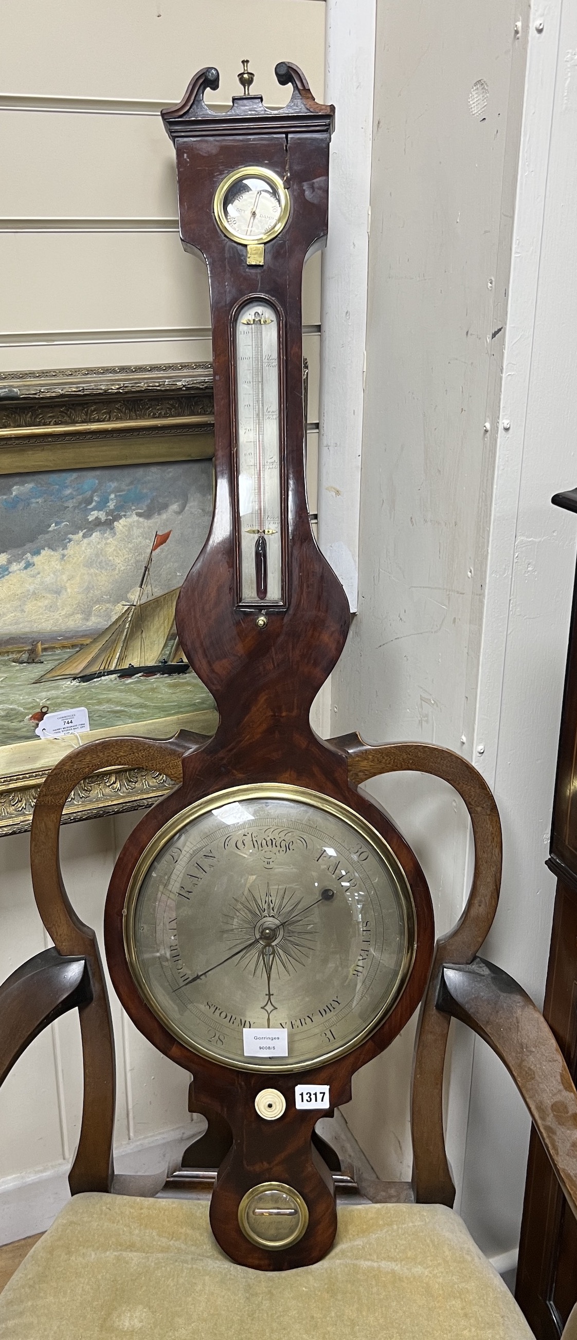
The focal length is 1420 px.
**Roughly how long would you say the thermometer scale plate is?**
0.27 m

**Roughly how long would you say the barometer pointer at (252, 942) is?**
0.17 m

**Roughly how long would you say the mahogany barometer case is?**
1.06 m

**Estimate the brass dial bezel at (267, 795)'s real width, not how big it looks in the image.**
0.26 m

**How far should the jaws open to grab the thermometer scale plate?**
0.04 m

